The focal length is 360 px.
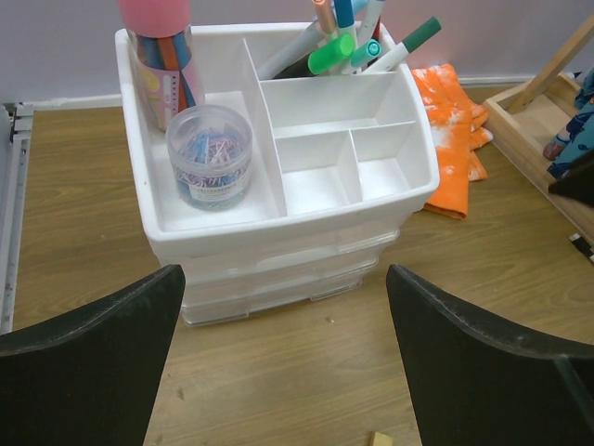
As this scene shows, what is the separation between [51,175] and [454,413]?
577 millimetres

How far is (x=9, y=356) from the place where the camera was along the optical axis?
0.061 m

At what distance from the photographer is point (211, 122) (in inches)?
10.40

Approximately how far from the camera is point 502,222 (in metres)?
0.589

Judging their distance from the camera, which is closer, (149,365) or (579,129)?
(149,365)

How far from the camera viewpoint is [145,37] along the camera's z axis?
232mm

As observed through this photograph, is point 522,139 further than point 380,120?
Yes

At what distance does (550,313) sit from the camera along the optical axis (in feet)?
1.714

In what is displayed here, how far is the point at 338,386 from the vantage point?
430mm

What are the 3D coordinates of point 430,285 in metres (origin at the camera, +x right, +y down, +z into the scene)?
(0.042, 0.019, 0.117)

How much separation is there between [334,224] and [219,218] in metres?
0.092

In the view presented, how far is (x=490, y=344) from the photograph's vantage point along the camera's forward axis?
72 millimetres

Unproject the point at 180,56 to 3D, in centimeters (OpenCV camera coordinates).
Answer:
(-8.4, -12.0, 25.3)

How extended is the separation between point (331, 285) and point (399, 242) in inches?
5.87

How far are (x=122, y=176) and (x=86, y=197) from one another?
0.055 metres

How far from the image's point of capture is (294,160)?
30.4 centimetres

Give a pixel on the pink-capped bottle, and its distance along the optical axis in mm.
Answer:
[157, 65], 251 mm

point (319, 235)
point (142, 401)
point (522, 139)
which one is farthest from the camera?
point (522, 139)
